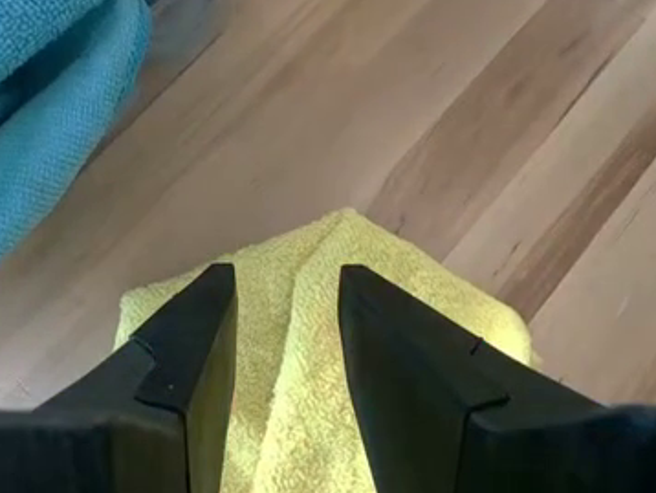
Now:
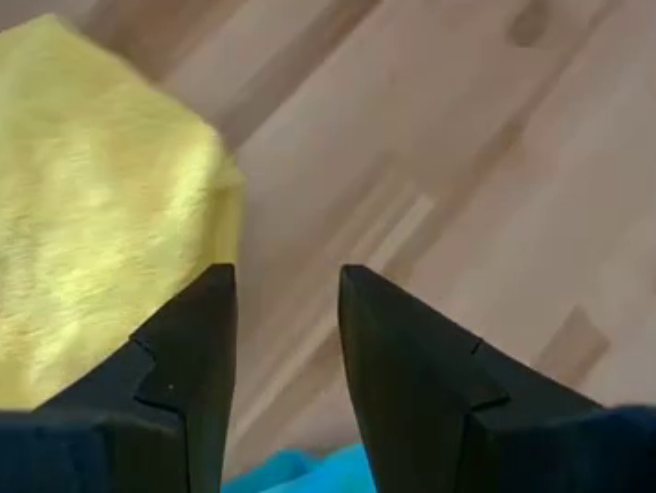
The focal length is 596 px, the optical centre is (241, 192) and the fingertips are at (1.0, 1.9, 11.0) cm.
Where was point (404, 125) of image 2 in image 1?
out of view
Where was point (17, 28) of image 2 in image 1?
[318, 222]
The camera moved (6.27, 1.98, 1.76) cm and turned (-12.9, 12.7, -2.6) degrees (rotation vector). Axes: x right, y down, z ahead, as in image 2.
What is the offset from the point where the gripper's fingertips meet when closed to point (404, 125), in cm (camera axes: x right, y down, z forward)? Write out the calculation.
Match in image 1: out of view, so can't triangulate
Depth by eye ≈ 28.5 cm
Right of the camera = (x − centre x) × depth / focal length = (404 − 241) × 28.5 / 596 = 7.8 cm
Down from the camera = (y − centre y) × depth / focal length = (125 − 192) × 28.5 / 596 = -3.2 cm
From the fingertips = (right, down, depth) − fingertips = (7.8, -3.2, 28.5) − (1.0, 1.9, 11.0) = (6.8, -5.1, 17.5) cm
Between the fingers? no
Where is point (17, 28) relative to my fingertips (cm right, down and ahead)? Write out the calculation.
Match in image 1: (318, 222)
Lens distortion: small
With the camera's turn undone = (318, 222) rotated by (12.9, -12.7, 2.6) degrees = (187, 87)
Disparity in x = 187 − 17 = 170 px
Pixels from centre = 187 − 241 = -54 px
Depth = (focal length × move right − pixels from centre × move ahead) / disparity = (596 × 6.27 − (-54) × 1.76) / 170 = (3736.92 − (-95.04)) / 170 = 3831.96 / 170 = 22.5 cm
Right of the camera = (x − centre x) × depth / focal length = (17 − 241) × 22.5 / 596 = -8.5 cm
Down from the camera = (y − centre y) × depth / focal length = (28 − 192) × 22.5 / 596 = -6.2 cm
From the fingertips = (right, down, depth) − fingertips = (-8.5, -6.2, 22.5) − (1.0, 1.9, 11.0) = (-9.5, -8.1, 11.5) cm
Between the fingers? no
